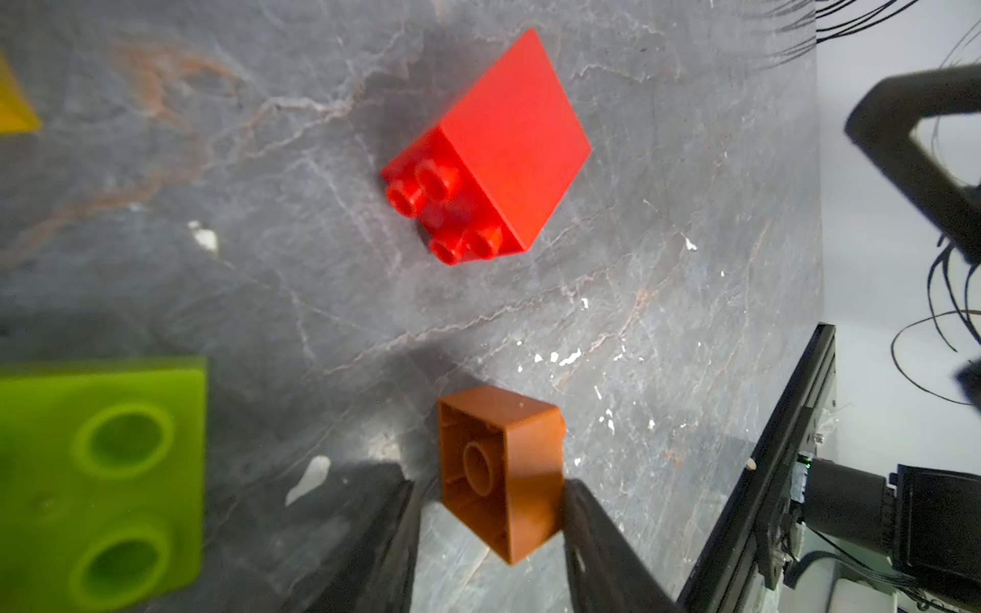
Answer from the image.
Aiming the tool tip at the small red studded plastic brick at (482, 180) without moving forward requires 0.1 centimetres to the left and 7.8 centimetres up.
The approach depth from the fingertips to the small red studded plastic brick at (482, 180) is about 1.3 centimetres.
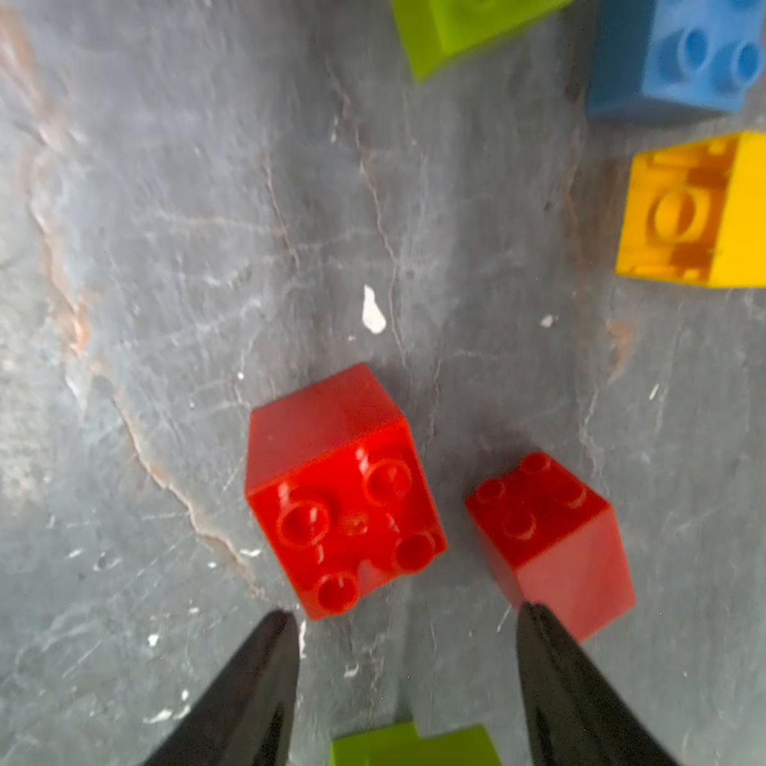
Aiming the tool tip at the blue brick at (681, 54) without moving forward requires 5.8 centimetres to the right and 10.5 centimetres up.
The approach depth from the fingertips to the yellow brick at (732, 211) is about 4.2 centimetres.
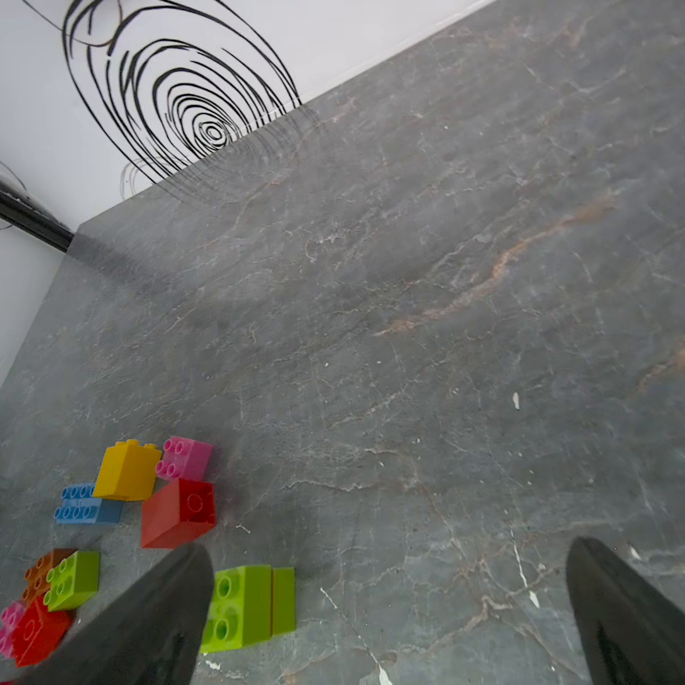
The approach depth from the fingertips to the pink brick at (184, 462) is about 16.6 centimetres.
